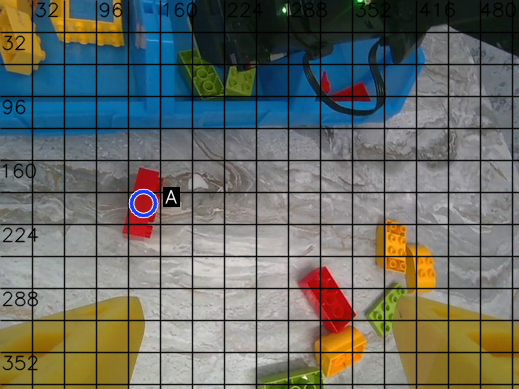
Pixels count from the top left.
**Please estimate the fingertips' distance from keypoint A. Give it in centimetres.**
Right now, keypoint A is 22.9 cm from the gripper tips.

